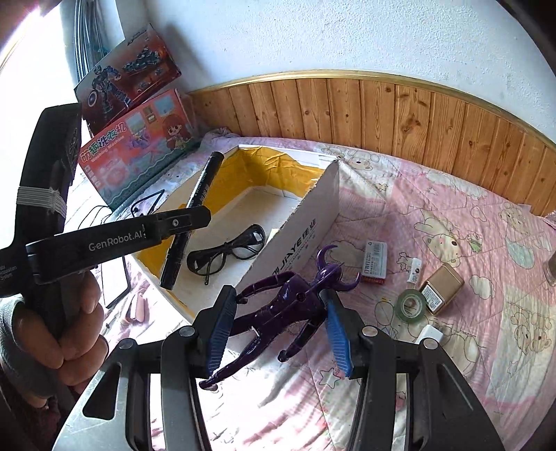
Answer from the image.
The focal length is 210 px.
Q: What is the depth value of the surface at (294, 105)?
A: 0.556 m
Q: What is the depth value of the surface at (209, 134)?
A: 0.756 m
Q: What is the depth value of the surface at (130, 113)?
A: 0.552 m
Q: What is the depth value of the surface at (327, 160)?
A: 0.322 m
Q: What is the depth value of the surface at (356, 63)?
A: 0.371 m
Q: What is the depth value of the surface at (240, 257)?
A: 0.365 m
